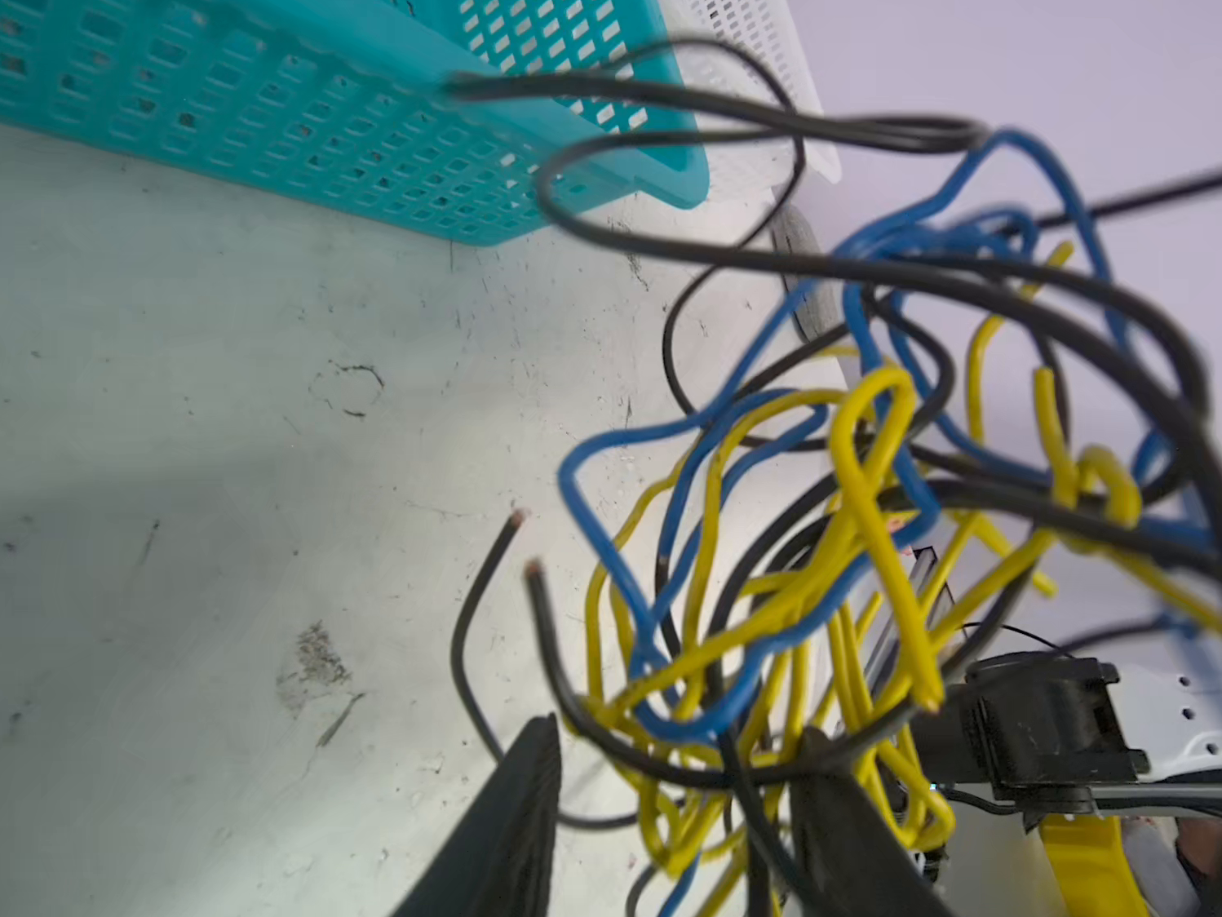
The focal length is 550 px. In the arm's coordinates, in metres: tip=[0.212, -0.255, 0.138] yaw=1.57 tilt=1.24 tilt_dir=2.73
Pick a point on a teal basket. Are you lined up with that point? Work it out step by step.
Teal basket: at (261, 75)
Where the gripper would land if lowered straight down: (674, 765)
Offset right in the picture ~ -0.097 m
Offset up in the picture ~ 0.138 m
Picture right, in the arm's axes = (cos(yaw), sin(yaw)) = (cos(1.57), sin(1.57)) = (0.001, 1.000)
Picture up, in the arm's axes = (-sin(yaw), cos(yaw)) = (-1.000, 0.001)
Move = offset right * picture right + offset up * picture up = -0.097 * (0.001, 1.000) + 0.138 * (-1.000, 0.001) = (-0.138, -0.097) m
Goal = tip + move = (0.212, -0.255) + (-0.138, -0.097) = (0.074, -0.352) m
Distance to move = sqrt((-0.138)**2 + (-0.097)**2) = 0.169 m
Lined up (within 0.02 m)? 0.169 >= 0.02, so no
